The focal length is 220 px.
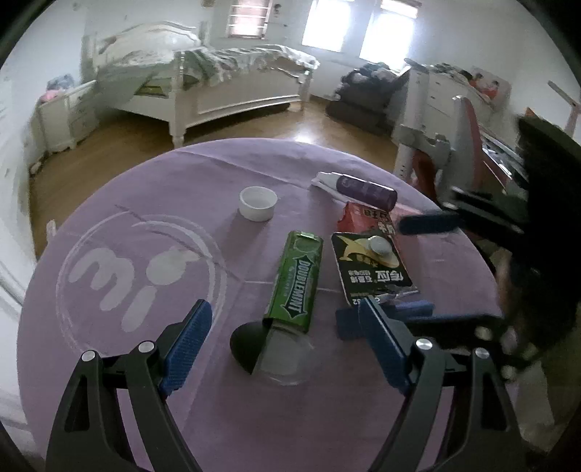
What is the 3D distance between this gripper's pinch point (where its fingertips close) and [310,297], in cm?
2.2

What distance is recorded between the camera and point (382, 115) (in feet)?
7.57

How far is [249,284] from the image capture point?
0.16 metres

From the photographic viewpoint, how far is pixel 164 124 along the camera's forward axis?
63.06 inches

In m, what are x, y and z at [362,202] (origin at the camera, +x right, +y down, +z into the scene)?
(0.087, -0.046, 0.241)

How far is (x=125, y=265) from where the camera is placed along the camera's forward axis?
5.76 inches

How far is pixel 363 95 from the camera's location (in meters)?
2.14

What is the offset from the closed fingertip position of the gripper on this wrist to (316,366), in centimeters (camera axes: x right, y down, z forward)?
(2.1, 4.7, 0.1)

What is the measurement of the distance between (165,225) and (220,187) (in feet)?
0.25

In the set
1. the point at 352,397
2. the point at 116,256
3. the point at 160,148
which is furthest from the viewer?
the point at 160,148

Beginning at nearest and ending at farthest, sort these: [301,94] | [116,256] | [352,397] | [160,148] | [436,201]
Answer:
[352,397], [116,256], [436,201], [160,148], [301,94]

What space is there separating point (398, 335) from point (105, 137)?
2.39m

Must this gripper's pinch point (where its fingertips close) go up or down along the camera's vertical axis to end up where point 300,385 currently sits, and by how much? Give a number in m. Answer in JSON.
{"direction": "down", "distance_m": 0.055}

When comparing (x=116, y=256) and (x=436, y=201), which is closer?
(x=116, y=256)

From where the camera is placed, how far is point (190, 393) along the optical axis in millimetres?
104

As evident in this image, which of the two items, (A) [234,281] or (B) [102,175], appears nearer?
(A) [234,281]

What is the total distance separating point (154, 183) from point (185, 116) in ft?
4.43

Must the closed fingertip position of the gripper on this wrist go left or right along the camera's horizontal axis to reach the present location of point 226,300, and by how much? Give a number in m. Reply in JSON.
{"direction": "left", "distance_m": 0.041}

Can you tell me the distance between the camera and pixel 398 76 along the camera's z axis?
72.45 inches

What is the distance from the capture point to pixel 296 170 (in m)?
0.28

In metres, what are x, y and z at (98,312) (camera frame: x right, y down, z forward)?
(-0.138, 0.051, 0.116)

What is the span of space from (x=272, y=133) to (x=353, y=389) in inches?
76.53

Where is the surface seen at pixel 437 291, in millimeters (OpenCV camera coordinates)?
(159, 51, 192)

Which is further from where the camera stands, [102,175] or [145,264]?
[102,175]

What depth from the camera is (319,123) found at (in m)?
2.19

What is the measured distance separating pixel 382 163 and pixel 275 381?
6.847ft

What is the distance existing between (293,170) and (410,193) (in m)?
0.19
